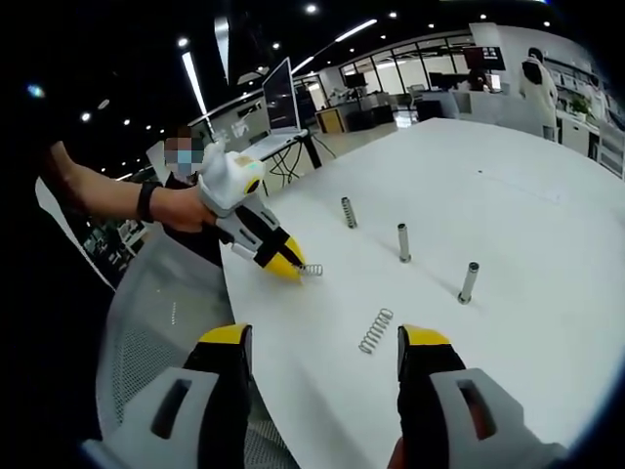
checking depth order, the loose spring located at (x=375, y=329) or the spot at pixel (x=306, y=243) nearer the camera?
The loose spring located at (x=375, y=329) is closest.
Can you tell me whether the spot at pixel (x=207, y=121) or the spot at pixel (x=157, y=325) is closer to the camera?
The nearer one is the spot at pixel (x=157, y=325).
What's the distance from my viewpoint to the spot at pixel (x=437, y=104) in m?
Maybe 3.11m.
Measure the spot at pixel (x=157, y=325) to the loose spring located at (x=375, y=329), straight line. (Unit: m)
That's roughly 0.29m.
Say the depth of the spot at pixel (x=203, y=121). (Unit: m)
About 4.38m from the camera.
